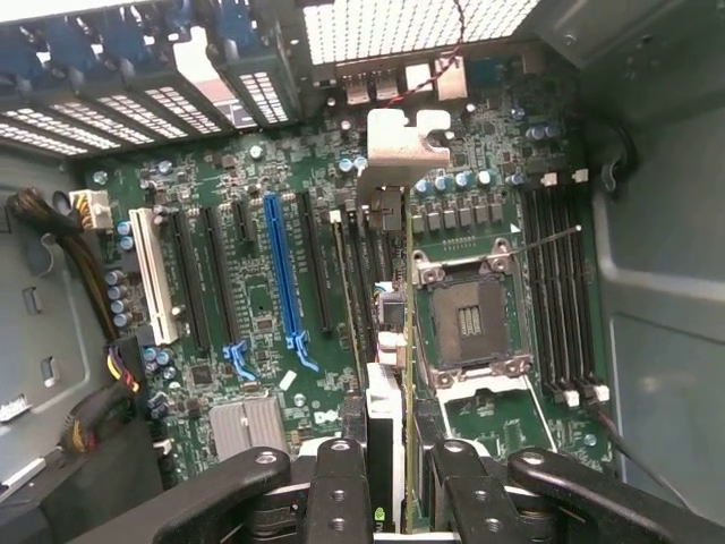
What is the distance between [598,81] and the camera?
26.7 centimetres

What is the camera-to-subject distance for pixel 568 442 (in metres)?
0.311

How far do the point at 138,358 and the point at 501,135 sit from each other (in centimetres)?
27.6

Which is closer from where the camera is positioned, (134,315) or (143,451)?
(143,451)

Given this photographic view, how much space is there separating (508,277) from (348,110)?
150 mm

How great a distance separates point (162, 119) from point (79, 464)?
0.581 ft

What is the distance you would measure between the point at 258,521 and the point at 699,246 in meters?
0.235

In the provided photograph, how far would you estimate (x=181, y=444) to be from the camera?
29.8 cm

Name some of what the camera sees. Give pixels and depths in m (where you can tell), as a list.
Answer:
- green motherboard (261, 373): 0.297 m
- open silver processor socket (466, 319): 0.298 m
- gpu (391, 384)

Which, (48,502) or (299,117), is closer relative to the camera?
(48,502)

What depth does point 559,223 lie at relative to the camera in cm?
29.4

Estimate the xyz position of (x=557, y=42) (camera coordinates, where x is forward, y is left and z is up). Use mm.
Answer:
(228, -101, 121)

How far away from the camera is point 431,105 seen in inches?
10.99

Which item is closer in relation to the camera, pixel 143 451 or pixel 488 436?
pixel 143 451

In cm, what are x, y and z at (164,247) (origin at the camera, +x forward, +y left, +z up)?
(28.6, 12.7, 1.9)

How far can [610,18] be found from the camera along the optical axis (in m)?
0.196

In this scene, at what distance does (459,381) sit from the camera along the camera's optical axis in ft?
0.972

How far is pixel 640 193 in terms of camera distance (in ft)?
0.833
